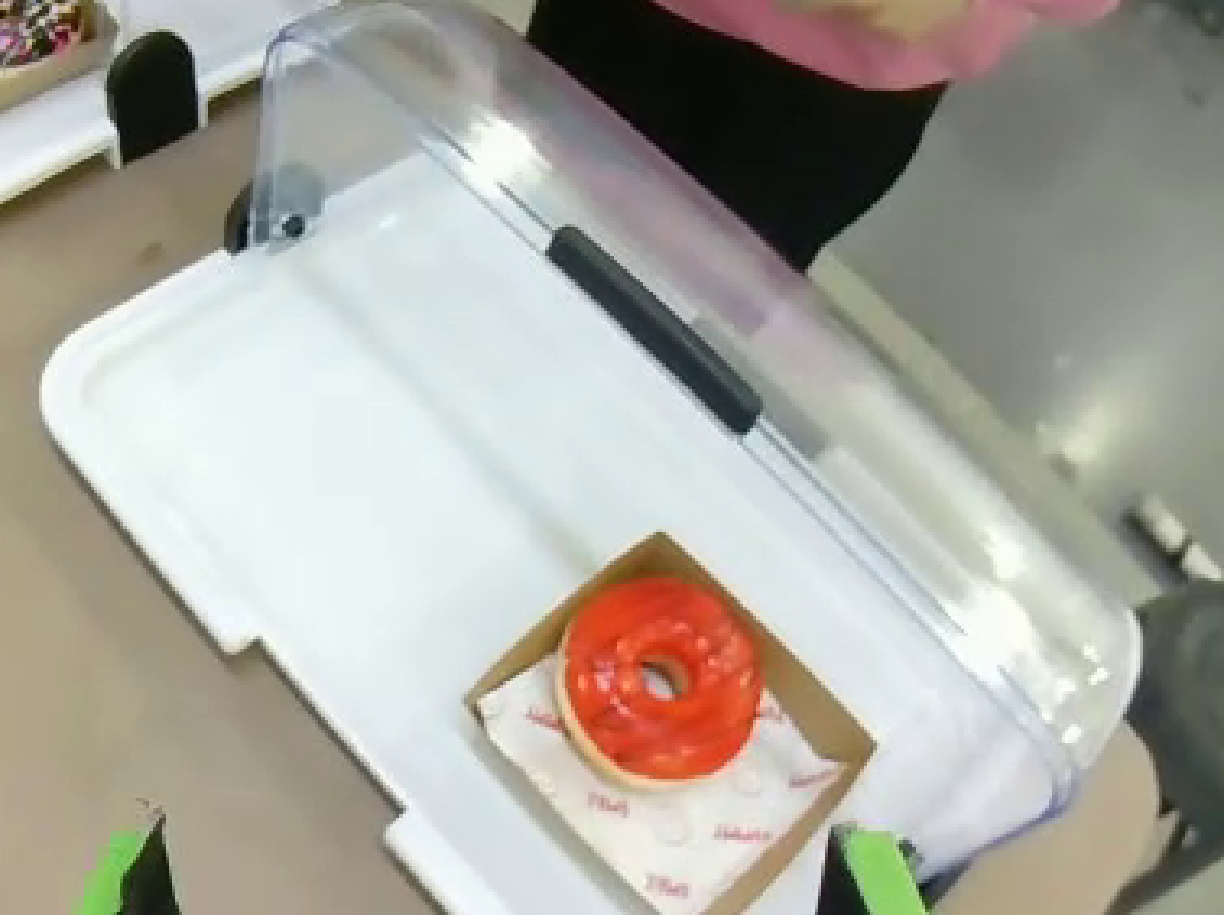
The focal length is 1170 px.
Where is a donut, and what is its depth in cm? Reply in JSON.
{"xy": [657, 660], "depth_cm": 50.3}
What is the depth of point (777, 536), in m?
0.576
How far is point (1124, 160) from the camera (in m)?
2.345
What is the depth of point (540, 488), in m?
0.565
